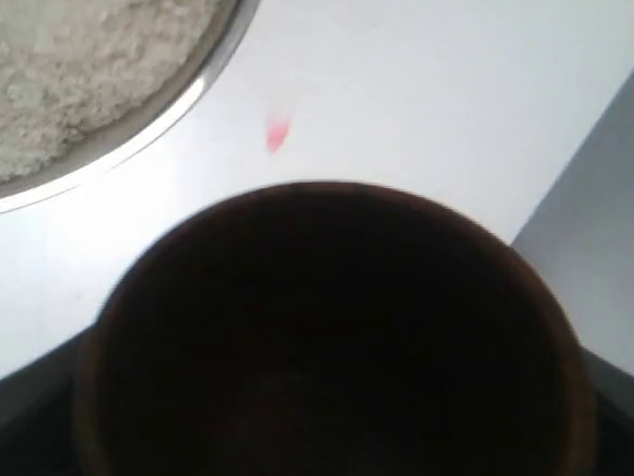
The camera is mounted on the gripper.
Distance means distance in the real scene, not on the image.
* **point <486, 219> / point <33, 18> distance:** 368 millimetres
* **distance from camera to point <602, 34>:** 348 millimetres
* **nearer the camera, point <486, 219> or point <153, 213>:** point <153, 213>
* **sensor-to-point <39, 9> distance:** 160 millimetres
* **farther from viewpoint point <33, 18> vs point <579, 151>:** point <579, 151>
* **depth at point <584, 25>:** 333 millimetres
